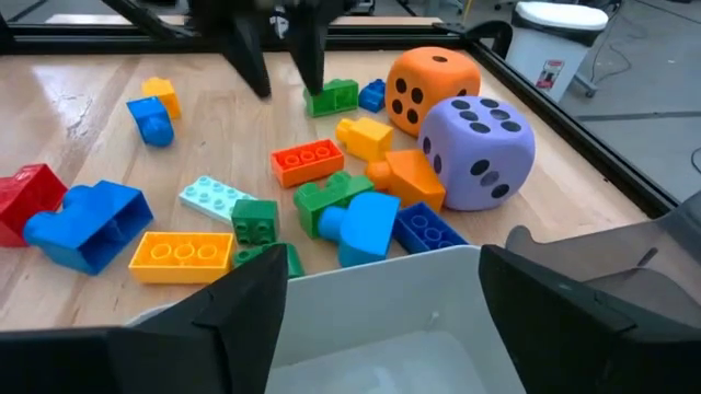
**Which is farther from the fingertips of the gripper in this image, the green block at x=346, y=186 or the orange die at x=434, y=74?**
orange die

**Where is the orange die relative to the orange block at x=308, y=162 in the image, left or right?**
right

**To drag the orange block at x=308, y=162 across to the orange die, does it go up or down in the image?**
up

